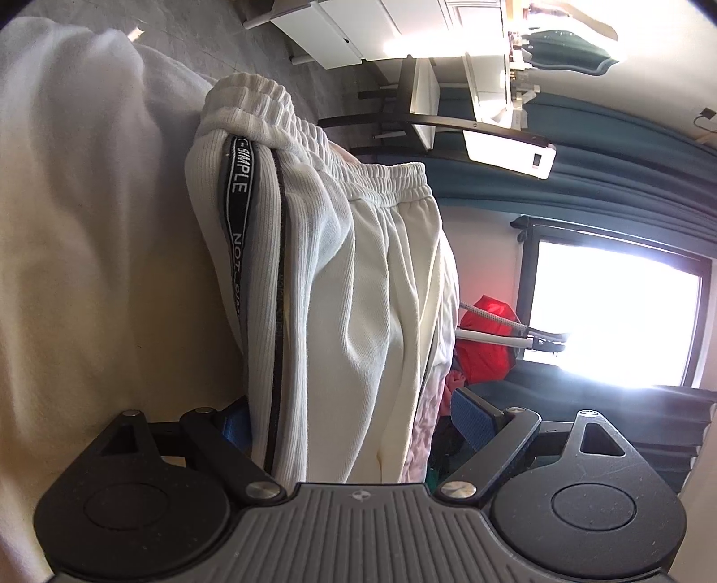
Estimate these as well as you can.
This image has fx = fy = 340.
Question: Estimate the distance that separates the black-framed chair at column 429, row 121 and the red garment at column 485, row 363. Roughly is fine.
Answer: 1078 mm.

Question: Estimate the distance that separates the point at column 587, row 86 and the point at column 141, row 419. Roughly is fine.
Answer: 2085 mm.

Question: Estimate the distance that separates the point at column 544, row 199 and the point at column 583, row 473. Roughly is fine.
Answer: 1855 mm.

